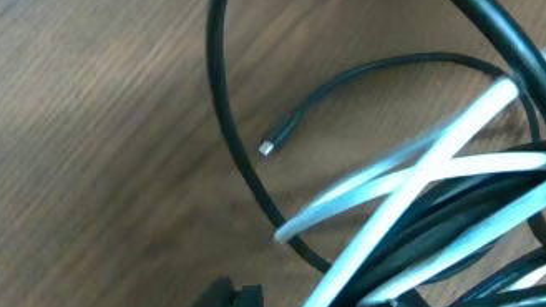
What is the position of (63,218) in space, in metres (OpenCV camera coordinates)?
(-0.117, 0.036, 0.315)

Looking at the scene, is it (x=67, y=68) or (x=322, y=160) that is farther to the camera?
(x=67, y=68)

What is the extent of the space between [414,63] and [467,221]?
229mm

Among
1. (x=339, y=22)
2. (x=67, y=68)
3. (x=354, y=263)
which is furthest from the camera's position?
(x=67, y=68)

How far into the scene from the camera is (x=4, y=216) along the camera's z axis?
32.5 cm

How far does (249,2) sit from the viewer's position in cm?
34.2

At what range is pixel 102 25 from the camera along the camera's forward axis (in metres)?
0.36

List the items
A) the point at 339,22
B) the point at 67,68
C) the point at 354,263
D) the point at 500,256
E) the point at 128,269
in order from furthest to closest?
the point at 67,68 > the point at 339,22 > the point at 128,269 > the point at 500,256 > the point at 354,263

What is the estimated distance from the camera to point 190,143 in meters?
0.32

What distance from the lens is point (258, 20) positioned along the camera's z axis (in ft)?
1.10

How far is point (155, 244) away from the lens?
0.30 m

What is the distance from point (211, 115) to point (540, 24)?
19.7 cm

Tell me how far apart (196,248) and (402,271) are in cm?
21.5

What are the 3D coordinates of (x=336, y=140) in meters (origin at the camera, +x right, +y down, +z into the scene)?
(0.035, -0.008, 0.296)

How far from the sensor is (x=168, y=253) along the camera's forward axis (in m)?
0.29

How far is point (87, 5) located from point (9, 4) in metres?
0.06

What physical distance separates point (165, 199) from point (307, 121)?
90 mm

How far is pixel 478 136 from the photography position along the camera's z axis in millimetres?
278

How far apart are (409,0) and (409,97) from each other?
0.214 feet

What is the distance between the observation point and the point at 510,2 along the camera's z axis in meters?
0.30

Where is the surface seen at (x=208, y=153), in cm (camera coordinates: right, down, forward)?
(-3.6, -0.1, 31.0)

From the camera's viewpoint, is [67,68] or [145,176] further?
[67,68]

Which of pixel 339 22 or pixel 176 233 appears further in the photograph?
pixel 339 22
